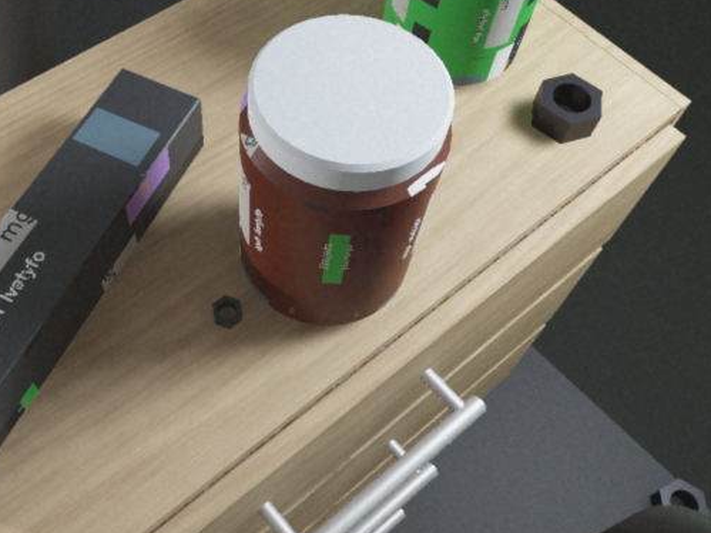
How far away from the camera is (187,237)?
0.389 m

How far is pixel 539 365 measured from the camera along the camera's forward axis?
79.7 centimetres

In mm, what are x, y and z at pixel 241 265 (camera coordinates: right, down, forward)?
(-55, 0, 385)

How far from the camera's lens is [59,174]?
0.355 m

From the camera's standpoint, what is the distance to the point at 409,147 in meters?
0.279

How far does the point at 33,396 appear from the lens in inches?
13.32

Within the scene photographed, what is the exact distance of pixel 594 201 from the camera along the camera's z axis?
44.2 centimetres

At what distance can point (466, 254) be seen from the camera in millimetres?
404

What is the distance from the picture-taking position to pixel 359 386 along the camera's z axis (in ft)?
1.220

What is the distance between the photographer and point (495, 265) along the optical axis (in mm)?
414
